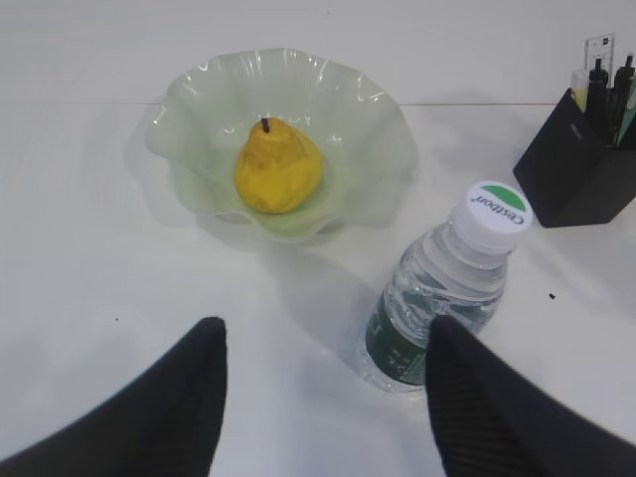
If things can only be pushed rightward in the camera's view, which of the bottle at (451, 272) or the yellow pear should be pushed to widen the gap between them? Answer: the bottle
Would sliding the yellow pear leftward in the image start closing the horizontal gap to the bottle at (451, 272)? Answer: no
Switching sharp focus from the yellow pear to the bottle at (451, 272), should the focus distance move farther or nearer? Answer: nearer
